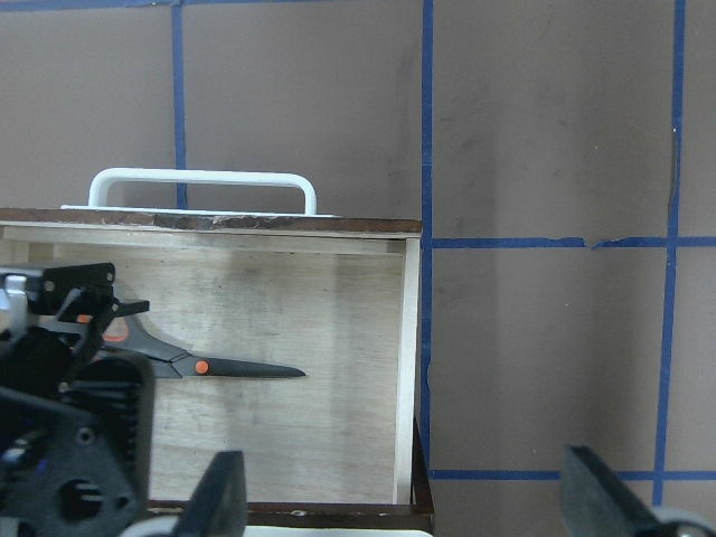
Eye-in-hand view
What's farther from the viewpoint: the spot at pixel <461, 338> or the spot at pixel <231, 375>? The spot at pixel <461, 338>.
what's the real distance the spot at pixel <413, 483> to the spot at pixel <405, 421>
I need it in millimeters. Approx. 43 mm.
Please tell me the depth of the spot at pixel <405, 421> as seen from the camera. I need it in millimeters. Approx. 379 mm.
Could you estimate how far the spot at pixel <176, 484> is from the camera (millimeters)? Approx. 415 mm.
Measure how far the spot at pixel <176, 484> and the spot at pixel <461, 338> are from each other. I need it in millimeters. Approx. 291 mm.
